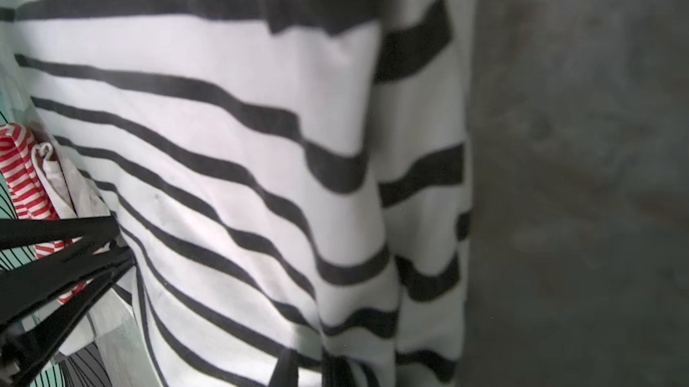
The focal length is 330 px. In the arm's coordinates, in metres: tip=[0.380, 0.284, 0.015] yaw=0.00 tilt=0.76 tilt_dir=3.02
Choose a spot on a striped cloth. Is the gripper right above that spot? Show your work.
Striped cloth: pixel (13, 142)
Going straight down, the gripper lands at: (329, 341)
Gap right in the image ≈ -0.374 m
Gap up in the image ≈ -0.008 m, after correcting for the viewing angle (in raw pixels, the point is above the landing spot)
Image right, in the arm's axes = (cos(yaw), sin(yaw)) = (cos(0.00), sin(0.00)) = (1.000, 0.000)
Image up, in the arm's axes = (-sin(yaw), cos(yaw)) = (0.000, 1.000)
Move = gap right × image right + gap up × image up = -0.374 × (1.000, 0.000) + (-0.008) × (0.000, 1.000) = (-0.374, -0.008) m
New position = tip + move = (0.380, 0.284) + (-0.374, -0.008) = (0.006, 0.276) m
Length of the move = √((-0.374)² + (-0.008)²) = 0.374 m
Lined up (within 0.02 m)? 0.374 ≥ 0.02, so no
